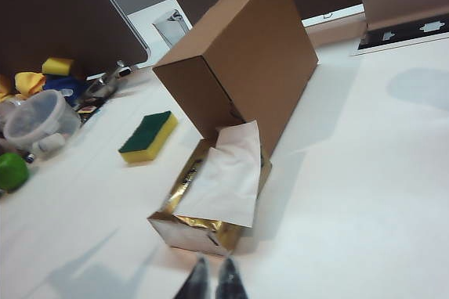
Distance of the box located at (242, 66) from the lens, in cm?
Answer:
45.2 cm.
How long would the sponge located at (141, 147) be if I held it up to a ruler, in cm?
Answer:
11.9 cm.
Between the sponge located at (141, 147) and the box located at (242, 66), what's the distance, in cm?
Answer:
27.9 cm.
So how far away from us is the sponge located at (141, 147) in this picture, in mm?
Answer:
629 mm.
